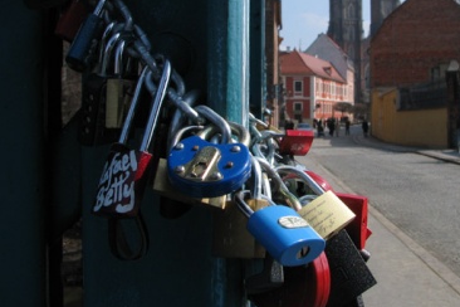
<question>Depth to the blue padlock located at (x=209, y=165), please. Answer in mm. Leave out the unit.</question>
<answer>717</answer>
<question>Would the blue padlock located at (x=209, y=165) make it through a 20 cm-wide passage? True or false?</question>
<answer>true</answer>
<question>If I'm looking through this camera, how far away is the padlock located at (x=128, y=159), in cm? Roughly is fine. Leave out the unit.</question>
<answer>74</answer>
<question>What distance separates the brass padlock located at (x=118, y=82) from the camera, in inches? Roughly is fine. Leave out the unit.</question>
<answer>31</answer>
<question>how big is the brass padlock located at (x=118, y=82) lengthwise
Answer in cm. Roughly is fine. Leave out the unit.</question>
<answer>8</answer>
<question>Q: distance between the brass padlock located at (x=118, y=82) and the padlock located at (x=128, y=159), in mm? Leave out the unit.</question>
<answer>71</answer>
